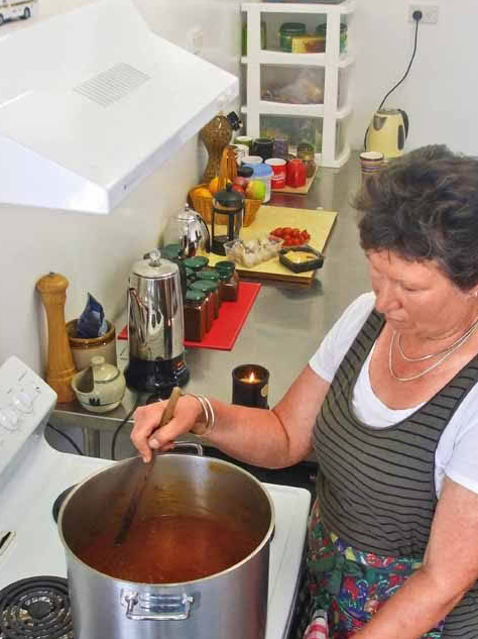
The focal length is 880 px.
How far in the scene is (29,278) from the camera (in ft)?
5.28

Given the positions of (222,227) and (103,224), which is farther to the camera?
(222,227)

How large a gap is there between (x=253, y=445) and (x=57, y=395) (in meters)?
0.45

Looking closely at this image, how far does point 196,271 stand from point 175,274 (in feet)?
1.38

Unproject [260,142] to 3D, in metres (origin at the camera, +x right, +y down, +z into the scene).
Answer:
(0.07, -0.59, 2.97)

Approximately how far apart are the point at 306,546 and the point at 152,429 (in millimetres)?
365

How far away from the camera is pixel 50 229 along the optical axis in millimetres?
1668

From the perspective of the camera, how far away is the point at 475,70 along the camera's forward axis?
3.26 metres

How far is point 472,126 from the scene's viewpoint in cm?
336

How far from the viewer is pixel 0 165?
3.37ft

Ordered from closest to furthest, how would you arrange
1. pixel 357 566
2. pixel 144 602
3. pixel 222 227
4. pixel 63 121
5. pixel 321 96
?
pixel 144 602, pixel 63 121, pixel 357 566, pixel 222 227, pixel 321 96

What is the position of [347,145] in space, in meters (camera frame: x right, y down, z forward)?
(0.41, -0.65, 3.31)

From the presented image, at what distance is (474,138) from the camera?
11.1 ft

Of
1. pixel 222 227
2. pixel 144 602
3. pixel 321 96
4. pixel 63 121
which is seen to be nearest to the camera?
pixel 144 602

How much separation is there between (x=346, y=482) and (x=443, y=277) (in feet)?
1.17

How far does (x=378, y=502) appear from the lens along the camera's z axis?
129cm

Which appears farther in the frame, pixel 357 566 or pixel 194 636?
pixel 357 566

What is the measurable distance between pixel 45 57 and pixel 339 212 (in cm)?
161

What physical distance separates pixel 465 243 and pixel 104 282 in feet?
3.32

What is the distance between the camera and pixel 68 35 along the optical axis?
1.31 m

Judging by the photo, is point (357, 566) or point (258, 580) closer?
point (258, 580)

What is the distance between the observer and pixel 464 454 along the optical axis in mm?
1172

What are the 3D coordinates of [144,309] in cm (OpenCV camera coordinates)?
(-18, -2, 170)
